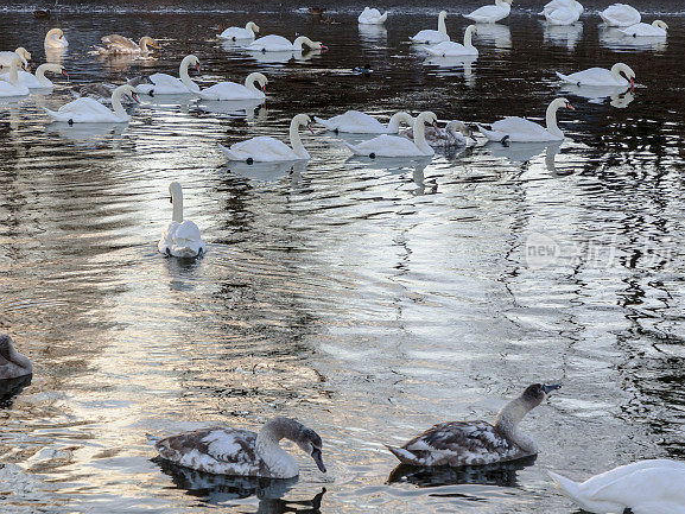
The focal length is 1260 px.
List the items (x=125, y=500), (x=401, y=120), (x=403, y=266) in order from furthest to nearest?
(x=401, y=120)
(x=403, y=266)
(x=125, y=500)

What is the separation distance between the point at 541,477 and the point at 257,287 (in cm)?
516

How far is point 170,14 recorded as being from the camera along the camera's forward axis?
4365 cm

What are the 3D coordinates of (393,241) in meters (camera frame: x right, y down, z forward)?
(0.64, -0.19, 15.80)

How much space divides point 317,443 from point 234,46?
2852 centimetres

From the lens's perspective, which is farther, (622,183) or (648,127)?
(648,127)

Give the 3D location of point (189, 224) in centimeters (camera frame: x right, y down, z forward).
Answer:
(-179, -38, 1473)

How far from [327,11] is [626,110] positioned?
20.3 meters

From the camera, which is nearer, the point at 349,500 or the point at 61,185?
the point at 349,500

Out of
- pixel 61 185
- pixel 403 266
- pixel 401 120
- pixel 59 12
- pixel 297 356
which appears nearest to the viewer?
pixel 297 356

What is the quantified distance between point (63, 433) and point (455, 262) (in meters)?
6.28

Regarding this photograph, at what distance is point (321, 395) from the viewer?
1071cm

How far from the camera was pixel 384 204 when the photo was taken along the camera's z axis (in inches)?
709

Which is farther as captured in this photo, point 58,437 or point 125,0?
point 125,0

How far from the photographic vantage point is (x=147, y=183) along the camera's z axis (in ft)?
62.7

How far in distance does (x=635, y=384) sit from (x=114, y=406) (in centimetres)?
449

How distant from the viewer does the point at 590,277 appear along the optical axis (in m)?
14.3

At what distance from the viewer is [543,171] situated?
20.4 meters

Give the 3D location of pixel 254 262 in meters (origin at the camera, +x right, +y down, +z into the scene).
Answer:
(-1.03, 0.07, 14.76)

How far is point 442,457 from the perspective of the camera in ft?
30.9

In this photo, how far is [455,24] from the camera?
4253 cm

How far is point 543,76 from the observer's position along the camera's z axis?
30.7m

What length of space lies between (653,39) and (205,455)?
32.6m
